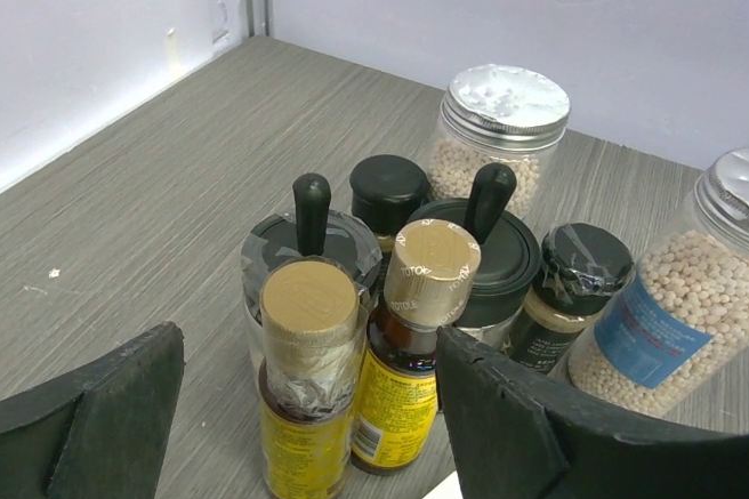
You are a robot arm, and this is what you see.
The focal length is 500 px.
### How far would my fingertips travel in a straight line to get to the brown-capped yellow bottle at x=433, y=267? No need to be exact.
~44 mm

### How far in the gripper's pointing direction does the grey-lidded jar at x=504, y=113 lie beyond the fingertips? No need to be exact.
~116 mm

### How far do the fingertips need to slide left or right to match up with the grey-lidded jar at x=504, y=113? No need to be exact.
87 mm to the right

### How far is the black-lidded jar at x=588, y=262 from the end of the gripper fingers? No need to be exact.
~145 mm

